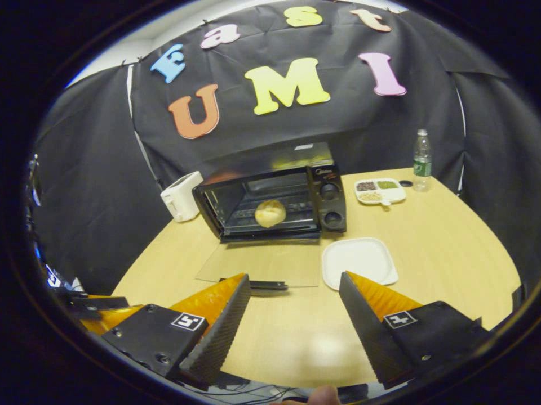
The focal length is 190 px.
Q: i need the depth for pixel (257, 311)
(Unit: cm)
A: 28.7 cm.
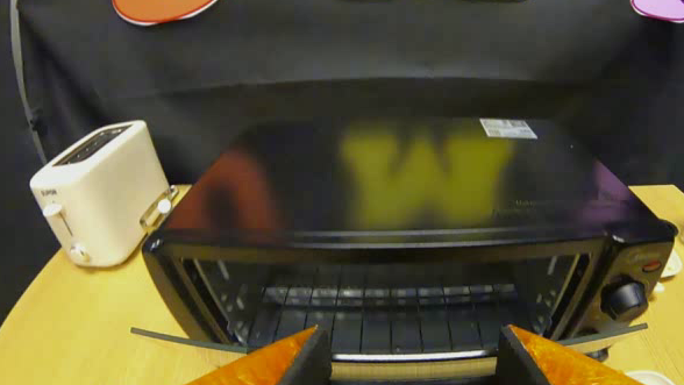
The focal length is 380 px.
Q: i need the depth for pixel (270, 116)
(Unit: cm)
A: 61.8 cm.
